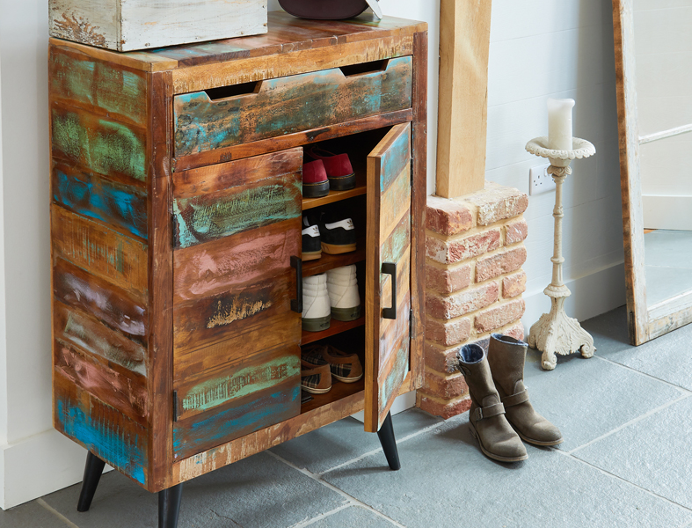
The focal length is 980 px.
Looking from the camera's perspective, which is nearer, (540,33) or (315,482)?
(315,482)

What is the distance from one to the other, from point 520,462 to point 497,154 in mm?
928

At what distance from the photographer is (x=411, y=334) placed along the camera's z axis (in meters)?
2.29

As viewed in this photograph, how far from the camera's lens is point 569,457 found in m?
2.42

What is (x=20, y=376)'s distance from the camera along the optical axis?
2157 millimetres

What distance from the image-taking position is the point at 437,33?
2507 mm

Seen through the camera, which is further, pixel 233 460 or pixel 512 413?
pixel 512 413

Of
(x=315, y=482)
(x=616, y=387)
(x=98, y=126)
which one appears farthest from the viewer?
(x=616, y=387)

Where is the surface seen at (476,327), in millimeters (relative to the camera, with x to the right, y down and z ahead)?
(353, 172, 2651)

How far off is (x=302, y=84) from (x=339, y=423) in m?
1.05

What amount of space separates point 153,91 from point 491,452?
1.24 m

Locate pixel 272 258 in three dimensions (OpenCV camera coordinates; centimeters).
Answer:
(-15, -1, 197)

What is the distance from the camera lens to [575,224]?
10.4ft

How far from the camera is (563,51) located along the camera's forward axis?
297 cm

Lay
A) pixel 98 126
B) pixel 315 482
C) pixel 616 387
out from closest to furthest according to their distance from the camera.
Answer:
pixel 98 126 → pixel 315 482 → pixel 616 387

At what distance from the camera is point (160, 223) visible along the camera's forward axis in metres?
1.76

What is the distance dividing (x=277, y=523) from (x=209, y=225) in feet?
2.34

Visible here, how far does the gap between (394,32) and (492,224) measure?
74cm

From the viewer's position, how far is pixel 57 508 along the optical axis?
220 cm

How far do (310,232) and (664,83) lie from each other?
1566 millimetres

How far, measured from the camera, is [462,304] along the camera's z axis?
2.59m

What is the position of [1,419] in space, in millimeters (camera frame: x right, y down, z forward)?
(-763, 343, 2179)
